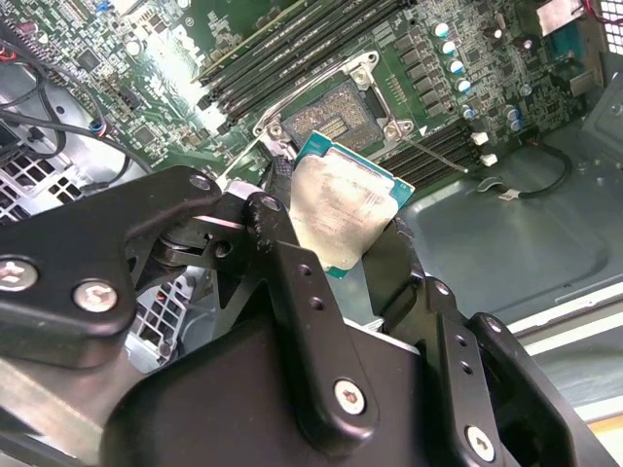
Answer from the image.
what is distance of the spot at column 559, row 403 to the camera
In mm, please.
Somewhere near 88 millimetres.
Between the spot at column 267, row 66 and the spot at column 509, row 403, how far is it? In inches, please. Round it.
About 9 inches apart.
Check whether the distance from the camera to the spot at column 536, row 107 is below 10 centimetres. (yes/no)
no
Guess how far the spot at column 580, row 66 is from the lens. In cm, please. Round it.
Close to 25 centimetres.
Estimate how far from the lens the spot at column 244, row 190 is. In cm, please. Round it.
The spot at column 244, row 190 sits about 13 centimetres away.
